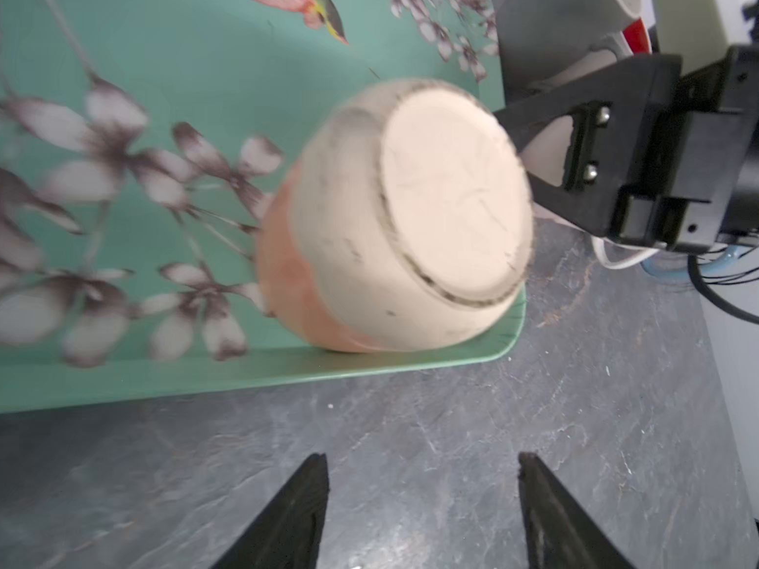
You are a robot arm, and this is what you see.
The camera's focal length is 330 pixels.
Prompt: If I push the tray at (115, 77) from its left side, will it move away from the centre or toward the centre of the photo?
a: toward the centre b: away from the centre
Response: a: toward the centre

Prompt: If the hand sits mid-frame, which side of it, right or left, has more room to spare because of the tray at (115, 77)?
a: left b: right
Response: b: right

